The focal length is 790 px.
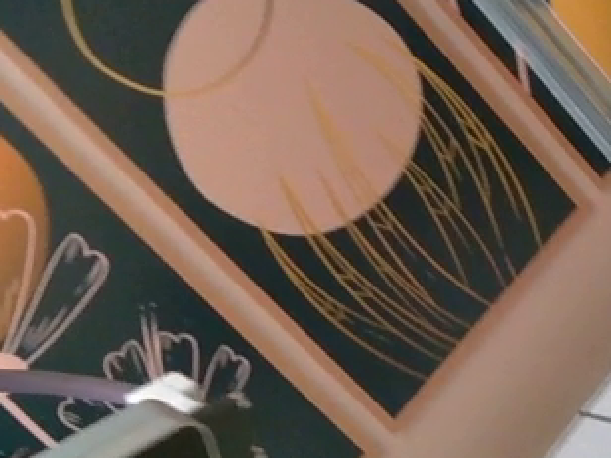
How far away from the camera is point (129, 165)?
73.2cm

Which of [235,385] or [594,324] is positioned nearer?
[235,385]

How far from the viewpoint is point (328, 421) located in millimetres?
747

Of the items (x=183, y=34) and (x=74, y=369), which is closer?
(x=74, y=369)

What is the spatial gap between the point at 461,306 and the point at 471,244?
0.065 m

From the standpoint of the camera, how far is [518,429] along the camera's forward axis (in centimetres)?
78.1

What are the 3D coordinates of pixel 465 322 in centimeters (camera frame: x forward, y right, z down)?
(78.9, 16.4, 9.6)

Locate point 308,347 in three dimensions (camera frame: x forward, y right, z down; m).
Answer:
(0.752, 0.004, 0.115)

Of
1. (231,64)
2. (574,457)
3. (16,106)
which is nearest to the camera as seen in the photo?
(574,457)

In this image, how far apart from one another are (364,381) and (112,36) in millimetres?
396

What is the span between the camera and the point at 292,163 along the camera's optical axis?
2.525 feet

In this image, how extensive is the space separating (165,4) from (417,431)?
1.549 feet

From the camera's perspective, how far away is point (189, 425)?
0.188 m

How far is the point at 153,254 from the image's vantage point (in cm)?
72.9

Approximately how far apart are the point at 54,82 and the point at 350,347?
36.0 cm

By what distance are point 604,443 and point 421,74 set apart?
40.6cm

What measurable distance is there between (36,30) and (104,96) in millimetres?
78

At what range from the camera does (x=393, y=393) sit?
0.764m

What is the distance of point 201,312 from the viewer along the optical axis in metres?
0.733

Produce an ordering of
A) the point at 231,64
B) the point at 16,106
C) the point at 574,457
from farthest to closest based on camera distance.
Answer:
the point at 231,64, the point at 16,106, the point at 574,457

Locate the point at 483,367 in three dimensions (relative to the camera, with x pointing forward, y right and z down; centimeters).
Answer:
(78.6, 18.3, 14.3)

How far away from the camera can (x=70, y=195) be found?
2.351 ft
